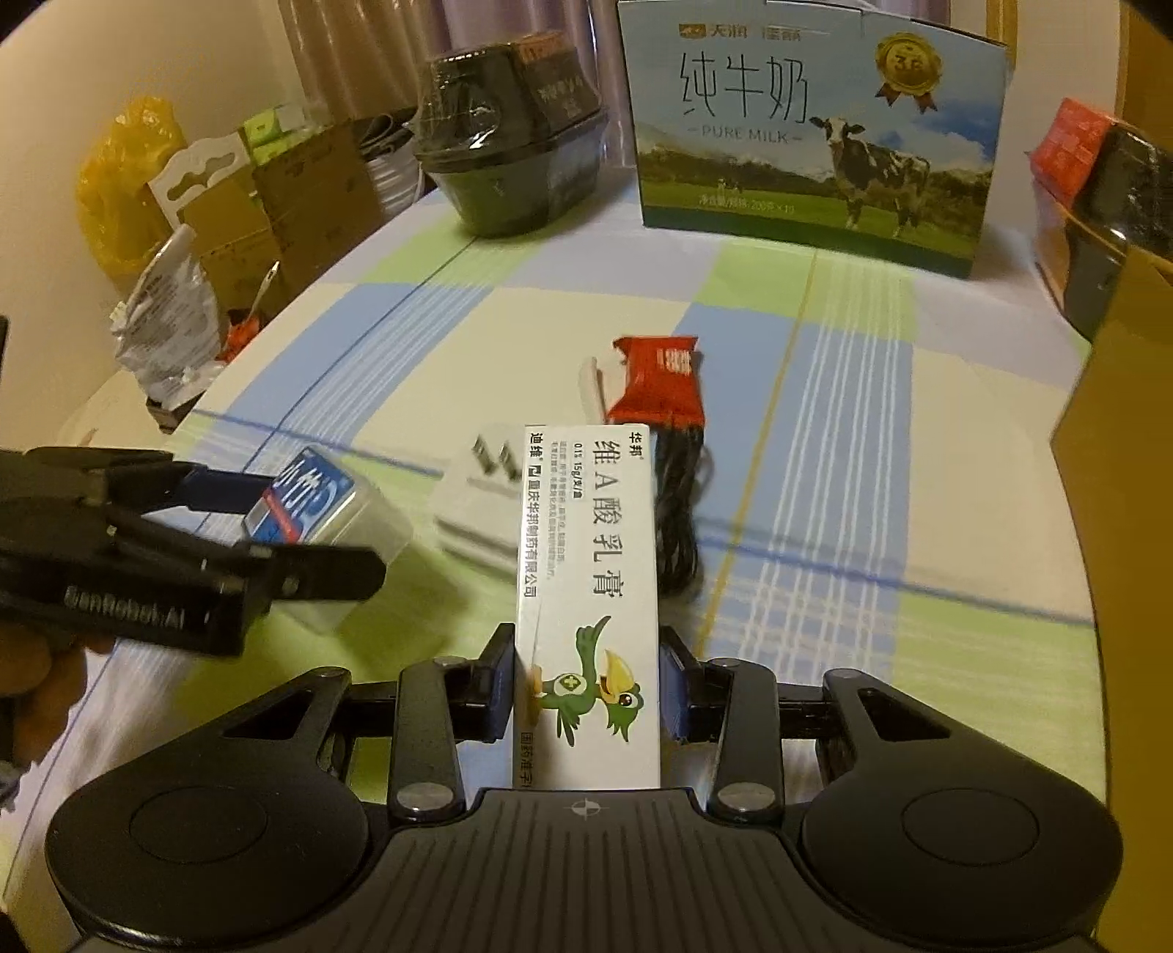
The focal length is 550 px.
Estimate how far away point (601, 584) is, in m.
0.13
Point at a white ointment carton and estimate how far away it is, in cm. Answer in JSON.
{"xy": [587, 587], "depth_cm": 13.3}
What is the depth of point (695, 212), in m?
0.38
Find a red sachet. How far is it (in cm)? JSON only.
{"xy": [660, 374], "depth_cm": 26.2}
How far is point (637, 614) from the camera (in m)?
0.13
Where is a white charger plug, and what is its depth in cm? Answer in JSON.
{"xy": [484, 499], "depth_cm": 21.8}
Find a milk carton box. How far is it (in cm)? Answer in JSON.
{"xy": [807, 133], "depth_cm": 29.4}
